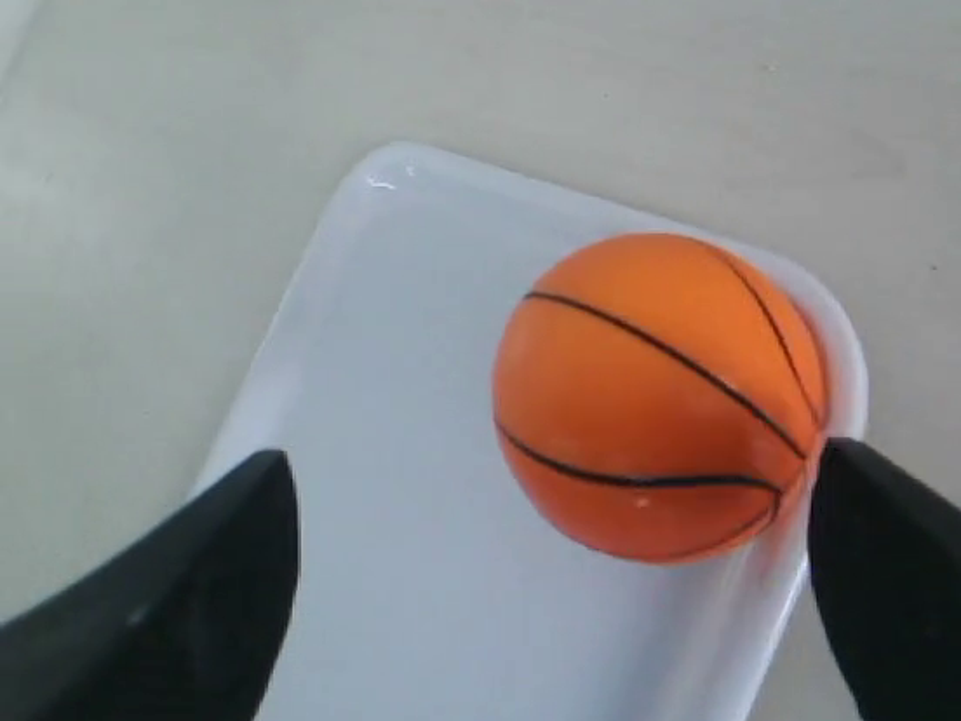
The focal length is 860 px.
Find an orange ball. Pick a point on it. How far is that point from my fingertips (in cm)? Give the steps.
Where the fingertips would meet: at (550, 504), depth ≈ 12.0 cm
Orange ball: at (660, 396), depth ≈ 13.1 cm
Ahead = object depth - fingertip depth = 13.1 - 12.0 = 1.1 cm
Right of the fingertips ≈ 1.7 cm
Down from the fingertips ≈ -1.4 cm
Distance = √(ahead² + right² + down²) = √(1.1² + 1.7² + (-1.4)²) = 2.5 cm
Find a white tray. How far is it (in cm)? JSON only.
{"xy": [403, 471], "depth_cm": 23.8}
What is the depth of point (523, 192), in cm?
25.1
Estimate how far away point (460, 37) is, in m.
0.31
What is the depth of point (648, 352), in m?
0.13
